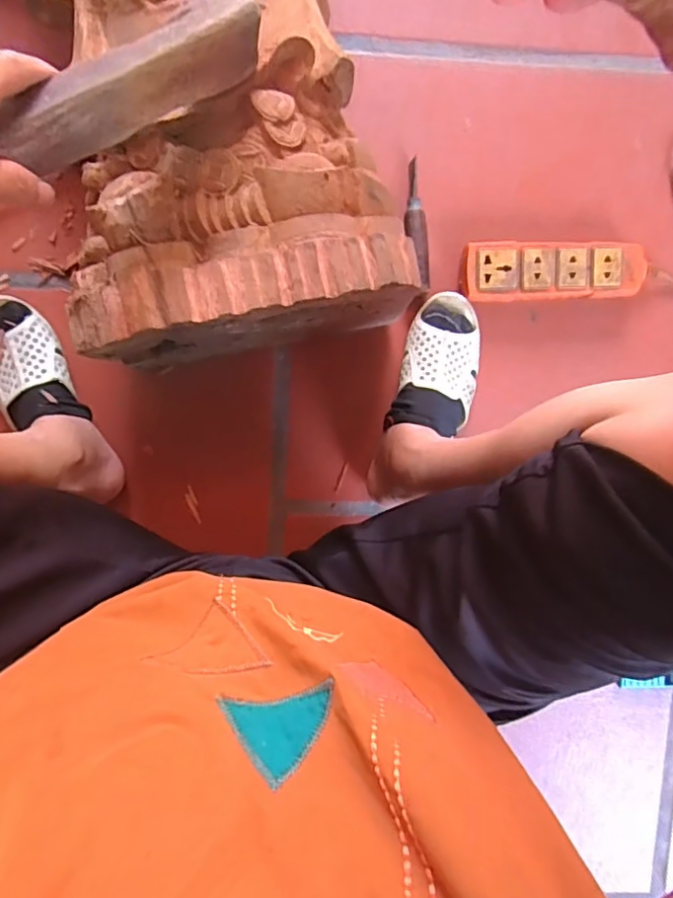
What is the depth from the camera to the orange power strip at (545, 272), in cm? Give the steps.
Opposite edges: (462, 272), (650, 272)
Physical size parallel to the image plane ≈ 21.2 cm
Size in pixels = 650 − 462 = 188 px
Focal length ≈ 560 px
Distance from the camera = focal length × physical size ÷ size in pixels = 560 × 21.2 ÷ 188 = 63.1 cm
